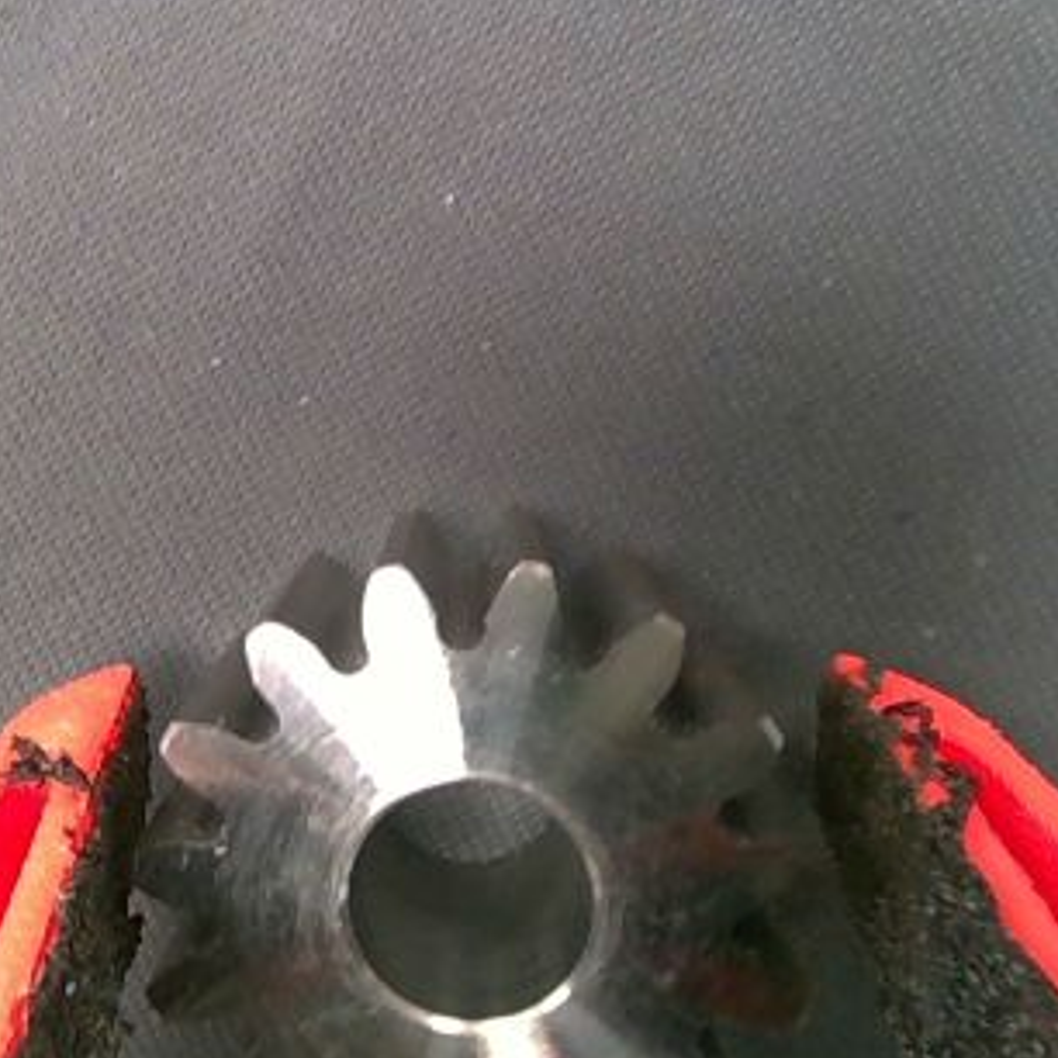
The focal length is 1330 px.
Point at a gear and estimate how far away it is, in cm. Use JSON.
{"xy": [468, 876], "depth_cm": 9.3}
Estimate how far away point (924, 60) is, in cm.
10.0
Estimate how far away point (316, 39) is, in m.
0.102
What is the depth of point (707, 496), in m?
0.103
